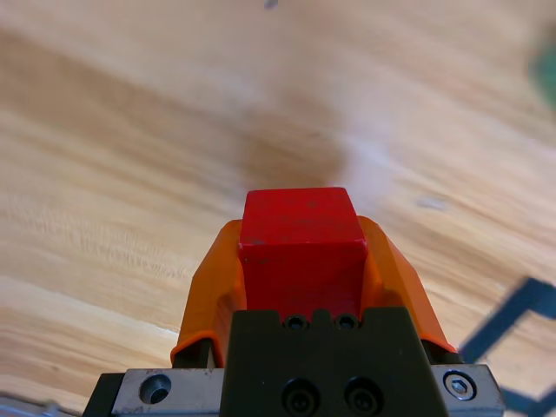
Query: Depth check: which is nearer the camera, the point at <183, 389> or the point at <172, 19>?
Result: point at <183, 389>
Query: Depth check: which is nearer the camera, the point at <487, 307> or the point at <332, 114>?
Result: point at <332, 114>
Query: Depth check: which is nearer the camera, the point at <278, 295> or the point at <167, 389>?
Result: point at <167, 389>
